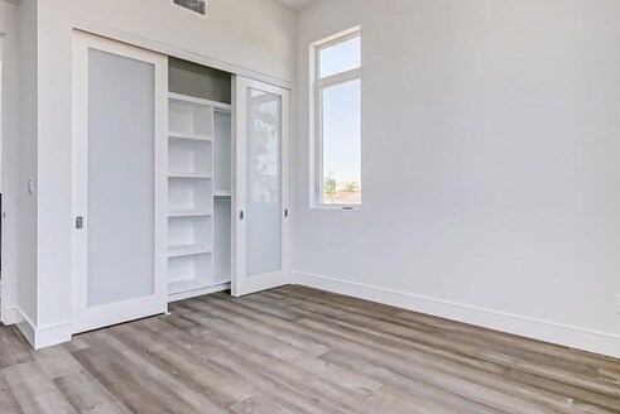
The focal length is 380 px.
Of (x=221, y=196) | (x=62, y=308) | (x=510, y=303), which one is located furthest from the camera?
(x=221, y=196)

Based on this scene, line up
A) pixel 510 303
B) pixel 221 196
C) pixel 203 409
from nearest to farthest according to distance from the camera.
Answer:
pixel 203 409 < pixel 510 303 < pixel 221 196

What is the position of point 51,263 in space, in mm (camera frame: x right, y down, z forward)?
(-1983, 429, 2769)

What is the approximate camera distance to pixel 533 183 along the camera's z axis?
10.4 ft

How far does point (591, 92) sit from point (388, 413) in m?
2.67

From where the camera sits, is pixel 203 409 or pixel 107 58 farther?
pixel 107 58

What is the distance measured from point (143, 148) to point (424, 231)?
2.77 metres

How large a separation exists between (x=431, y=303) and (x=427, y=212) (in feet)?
2.86

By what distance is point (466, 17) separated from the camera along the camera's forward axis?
137 inches

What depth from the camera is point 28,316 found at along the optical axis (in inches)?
115

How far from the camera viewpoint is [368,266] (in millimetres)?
4221

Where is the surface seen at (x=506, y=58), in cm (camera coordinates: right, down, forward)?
(163, -124, 328)

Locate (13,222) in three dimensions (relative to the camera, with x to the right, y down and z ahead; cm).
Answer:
(-259, 14, 312)

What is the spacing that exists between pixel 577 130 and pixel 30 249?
14.1 ft

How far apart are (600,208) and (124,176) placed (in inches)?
147

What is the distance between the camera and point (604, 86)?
2.88 metres

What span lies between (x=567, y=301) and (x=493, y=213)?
830mm

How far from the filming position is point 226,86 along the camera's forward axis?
455 cm

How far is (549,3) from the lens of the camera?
3.07 meters

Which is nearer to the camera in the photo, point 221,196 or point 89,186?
point 89,186

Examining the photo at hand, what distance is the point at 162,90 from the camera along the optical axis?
3.47 meters

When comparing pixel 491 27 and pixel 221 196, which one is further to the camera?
pixel 221 196

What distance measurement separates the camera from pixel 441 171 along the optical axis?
3.67m
